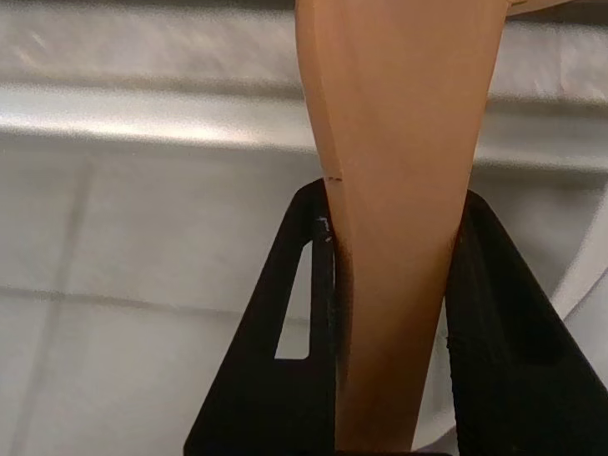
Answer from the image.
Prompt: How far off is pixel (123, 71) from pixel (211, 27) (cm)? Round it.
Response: 12 cm

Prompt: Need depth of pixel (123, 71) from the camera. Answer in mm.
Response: 659 mm

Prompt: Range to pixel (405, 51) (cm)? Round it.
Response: 13 cm

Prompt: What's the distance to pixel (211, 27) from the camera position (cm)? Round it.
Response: 65 cm

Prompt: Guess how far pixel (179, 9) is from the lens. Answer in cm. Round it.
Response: 65 cm

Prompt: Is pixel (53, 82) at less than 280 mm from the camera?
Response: nope

